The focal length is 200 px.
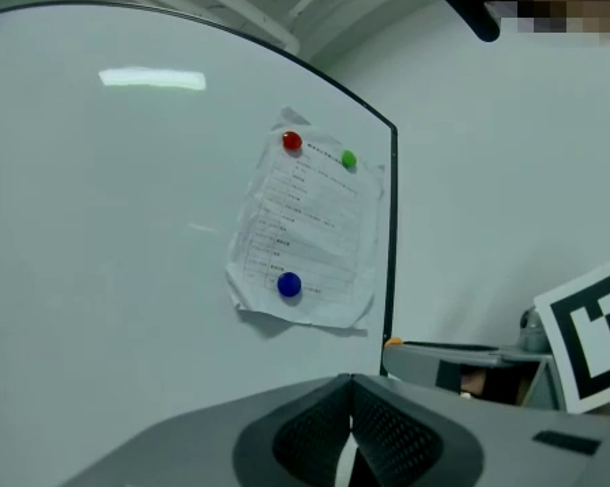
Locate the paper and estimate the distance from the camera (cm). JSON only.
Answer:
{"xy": [304, 244], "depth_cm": 26.7}

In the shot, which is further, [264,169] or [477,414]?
[264,169]

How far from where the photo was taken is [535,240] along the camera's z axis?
10.44 inches

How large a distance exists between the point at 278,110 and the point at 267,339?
0.319 m

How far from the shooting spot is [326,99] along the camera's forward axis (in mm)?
354

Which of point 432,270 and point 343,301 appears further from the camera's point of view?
point 432,270

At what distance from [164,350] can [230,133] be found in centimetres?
25.6

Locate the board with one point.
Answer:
(115,264)

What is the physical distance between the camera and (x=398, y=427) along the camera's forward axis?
5.3 centimetres

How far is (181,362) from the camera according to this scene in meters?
0.174

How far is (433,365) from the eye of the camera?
109 mm

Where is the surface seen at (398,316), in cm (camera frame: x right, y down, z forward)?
(17.2, 13.5, 33.9)

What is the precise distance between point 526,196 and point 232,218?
1.905 ft

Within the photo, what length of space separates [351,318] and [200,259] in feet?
0.665

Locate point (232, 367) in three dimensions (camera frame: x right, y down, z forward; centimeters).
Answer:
(-8.2, 12.8, 19.3)

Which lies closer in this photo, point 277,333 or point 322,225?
point 277,333

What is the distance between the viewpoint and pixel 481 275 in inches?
13.33

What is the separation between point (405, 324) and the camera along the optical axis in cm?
34.4

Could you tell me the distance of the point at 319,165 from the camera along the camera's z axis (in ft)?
1.010
